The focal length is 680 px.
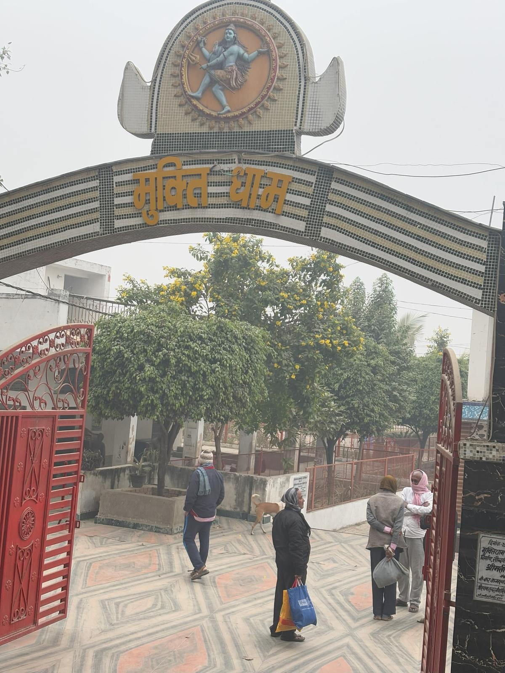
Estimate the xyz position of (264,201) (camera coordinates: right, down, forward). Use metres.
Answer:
(0.10, -1.10, 5.54)

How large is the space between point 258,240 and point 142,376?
5.95 meters

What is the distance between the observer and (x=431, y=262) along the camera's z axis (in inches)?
196

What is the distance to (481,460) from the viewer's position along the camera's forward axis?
384 centimetres

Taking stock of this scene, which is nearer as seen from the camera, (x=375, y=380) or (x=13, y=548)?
(x=13, y=548)

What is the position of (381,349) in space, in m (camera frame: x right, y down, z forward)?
(4.23, 0.42, 22.23)

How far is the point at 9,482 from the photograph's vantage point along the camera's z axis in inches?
221

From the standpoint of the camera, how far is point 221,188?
18.6 feet

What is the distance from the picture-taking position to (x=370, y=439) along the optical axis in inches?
1332

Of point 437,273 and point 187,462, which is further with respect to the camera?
point 187,462

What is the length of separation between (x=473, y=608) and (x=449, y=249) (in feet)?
7.96

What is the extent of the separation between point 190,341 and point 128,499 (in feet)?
9.40

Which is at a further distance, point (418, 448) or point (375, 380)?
point (418, 448)

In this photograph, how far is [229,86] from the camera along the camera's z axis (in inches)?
228

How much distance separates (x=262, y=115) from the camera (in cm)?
572

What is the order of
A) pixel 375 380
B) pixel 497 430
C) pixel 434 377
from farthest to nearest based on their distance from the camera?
pixel 434 377, pixel 375 380, pixel 497 430

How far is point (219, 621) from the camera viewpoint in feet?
22.9

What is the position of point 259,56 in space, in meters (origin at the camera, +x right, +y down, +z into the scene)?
(0.06, -2.35, 5.70)

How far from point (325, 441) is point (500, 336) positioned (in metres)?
18.1

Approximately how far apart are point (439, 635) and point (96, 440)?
1255 cm

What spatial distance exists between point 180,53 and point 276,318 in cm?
1021

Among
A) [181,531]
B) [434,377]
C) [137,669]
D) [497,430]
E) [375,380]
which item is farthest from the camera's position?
[434,377]

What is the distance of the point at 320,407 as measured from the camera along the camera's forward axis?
56.7 feet
